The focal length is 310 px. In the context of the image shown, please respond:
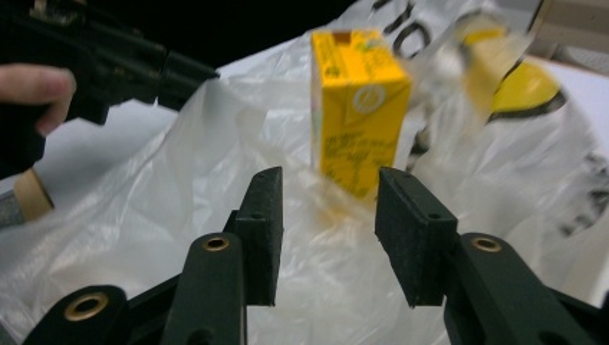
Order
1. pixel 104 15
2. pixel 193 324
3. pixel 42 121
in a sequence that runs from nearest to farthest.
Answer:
pixel 193 324
pixel 42 121
pixel 104 15

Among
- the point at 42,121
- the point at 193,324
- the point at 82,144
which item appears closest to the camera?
the point at 193,324

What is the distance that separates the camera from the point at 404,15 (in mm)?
195

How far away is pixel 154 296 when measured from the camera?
63 millimetres

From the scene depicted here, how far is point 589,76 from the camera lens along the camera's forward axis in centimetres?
35.2

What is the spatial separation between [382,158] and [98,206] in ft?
0.65

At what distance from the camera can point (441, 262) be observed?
0.240 ft

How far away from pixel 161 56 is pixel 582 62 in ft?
6.22

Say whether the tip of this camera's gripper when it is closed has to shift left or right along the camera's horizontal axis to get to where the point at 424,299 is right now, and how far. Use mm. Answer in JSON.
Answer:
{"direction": "right", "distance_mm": 21}

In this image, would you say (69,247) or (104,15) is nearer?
(69,247)

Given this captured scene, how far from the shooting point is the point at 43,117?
0.18 meters

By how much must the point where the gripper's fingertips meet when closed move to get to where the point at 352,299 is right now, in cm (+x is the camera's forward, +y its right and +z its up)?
(5.2, 1.7, -6.1)

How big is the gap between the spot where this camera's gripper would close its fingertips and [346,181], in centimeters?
6.5

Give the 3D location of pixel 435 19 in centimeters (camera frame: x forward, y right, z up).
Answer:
(18.5, 7.8, 9.1)

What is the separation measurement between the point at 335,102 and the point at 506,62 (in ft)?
0.27

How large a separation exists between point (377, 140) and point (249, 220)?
0.336 ft

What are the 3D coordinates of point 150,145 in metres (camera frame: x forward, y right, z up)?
(0.274, -0.135, 0.023)

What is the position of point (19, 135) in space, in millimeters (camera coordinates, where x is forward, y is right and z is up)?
(184, -169, 22)

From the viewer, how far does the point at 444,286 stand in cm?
7.3

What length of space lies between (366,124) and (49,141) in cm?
29.6

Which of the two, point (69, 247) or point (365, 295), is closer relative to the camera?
point (365, 295)

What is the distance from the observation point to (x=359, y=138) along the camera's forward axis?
0.16 meters

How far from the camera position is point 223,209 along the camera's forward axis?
0.706ft

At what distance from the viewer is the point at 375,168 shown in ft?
0.56

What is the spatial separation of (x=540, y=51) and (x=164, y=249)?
1565 millimetres

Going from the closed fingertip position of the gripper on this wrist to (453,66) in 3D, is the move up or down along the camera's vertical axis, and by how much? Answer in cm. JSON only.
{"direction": "up", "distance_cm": 5.9}

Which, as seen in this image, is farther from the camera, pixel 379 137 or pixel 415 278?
pixel 379 137
